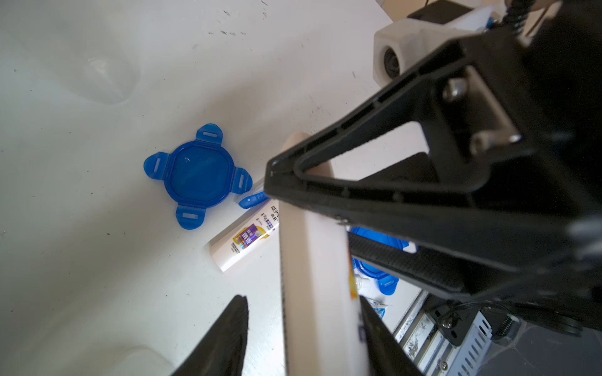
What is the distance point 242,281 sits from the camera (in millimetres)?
257

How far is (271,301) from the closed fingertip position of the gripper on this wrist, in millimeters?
188

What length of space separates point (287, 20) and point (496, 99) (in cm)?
40.2

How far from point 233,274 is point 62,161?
0.758 ft

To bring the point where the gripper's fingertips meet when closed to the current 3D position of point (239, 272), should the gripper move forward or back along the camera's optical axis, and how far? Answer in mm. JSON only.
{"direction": "forward", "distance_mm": 163}

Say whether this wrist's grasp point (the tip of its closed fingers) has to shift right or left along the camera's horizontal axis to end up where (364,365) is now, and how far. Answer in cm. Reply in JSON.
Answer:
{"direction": "right", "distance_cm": 2.1}

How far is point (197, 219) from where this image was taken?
259 mm

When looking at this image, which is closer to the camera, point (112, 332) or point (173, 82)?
point (112, 332)

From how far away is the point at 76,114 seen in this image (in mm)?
255

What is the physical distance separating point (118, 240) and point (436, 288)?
30.2 cm

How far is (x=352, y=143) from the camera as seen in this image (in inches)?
3.41

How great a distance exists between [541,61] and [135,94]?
1.209 feet

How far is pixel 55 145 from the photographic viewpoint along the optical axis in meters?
0.243

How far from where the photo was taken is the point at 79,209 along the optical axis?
0.235 meters

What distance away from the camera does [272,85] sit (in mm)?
330

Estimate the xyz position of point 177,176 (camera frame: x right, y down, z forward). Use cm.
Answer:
(-15.3, -1.3, 26.1)

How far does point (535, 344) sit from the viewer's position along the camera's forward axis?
13.18 inches

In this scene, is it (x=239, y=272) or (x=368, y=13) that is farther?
(x=368, y=13)

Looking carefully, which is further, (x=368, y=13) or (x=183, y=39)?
(x=368, y=13)

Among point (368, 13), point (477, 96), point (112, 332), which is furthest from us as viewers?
point (368, 13)

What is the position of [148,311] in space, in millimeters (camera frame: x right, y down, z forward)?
(-166, 128, 230)

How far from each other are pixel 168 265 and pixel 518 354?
0.521m

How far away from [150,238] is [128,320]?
80mm

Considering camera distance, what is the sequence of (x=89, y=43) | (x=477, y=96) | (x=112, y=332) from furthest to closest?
(x=89, y=43), (x=112, y=332), (x=477, y=96)

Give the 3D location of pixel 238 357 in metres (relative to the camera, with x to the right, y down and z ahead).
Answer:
(-0.024, 0.063, 0.083)

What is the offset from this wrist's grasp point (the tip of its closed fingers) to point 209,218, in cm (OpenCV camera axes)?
(-11.4, -1.4, 17.0)

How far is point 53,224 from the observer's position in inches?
8.93
